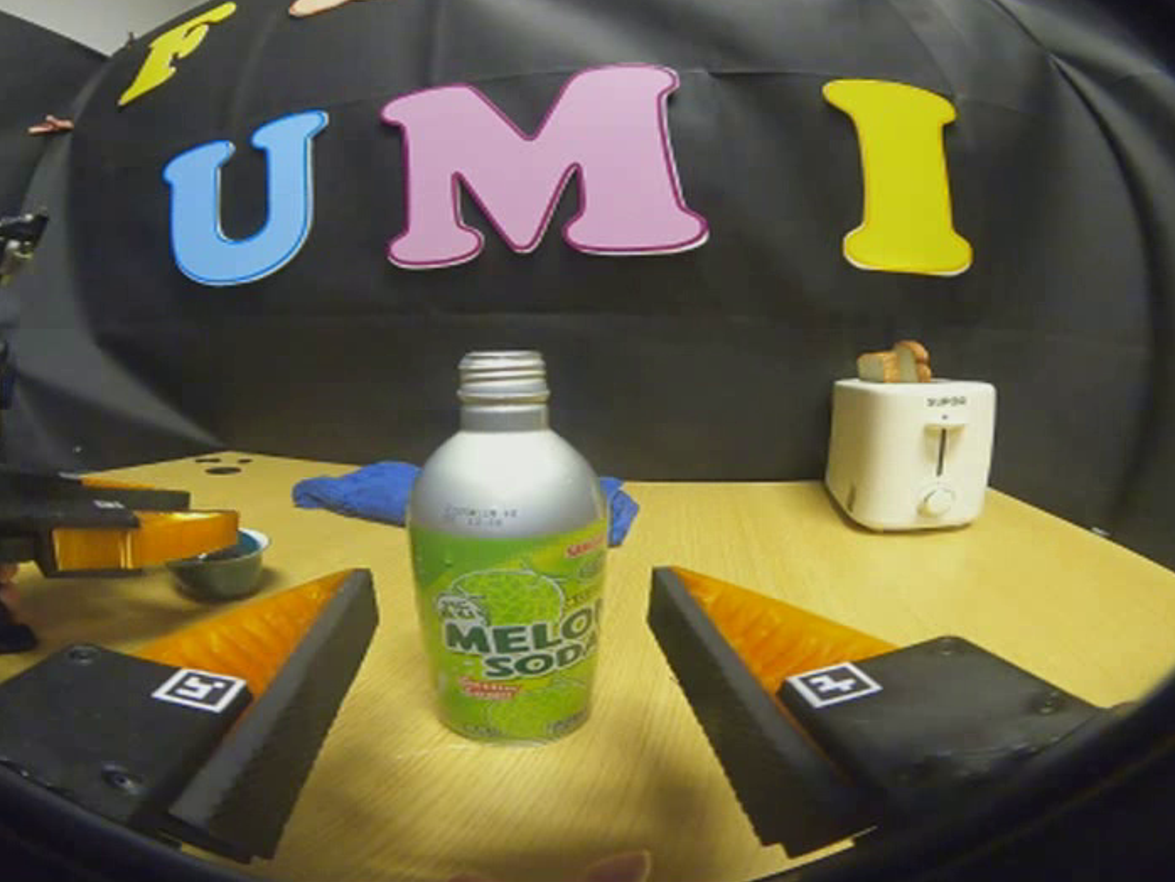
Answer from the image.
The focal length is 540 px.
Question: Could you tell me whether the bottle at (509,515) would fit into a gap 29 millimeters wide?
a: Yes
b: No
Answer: b

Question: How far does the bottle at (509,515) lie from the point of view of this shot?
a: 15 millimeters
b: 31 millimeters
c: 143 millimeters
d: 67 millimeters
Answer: c

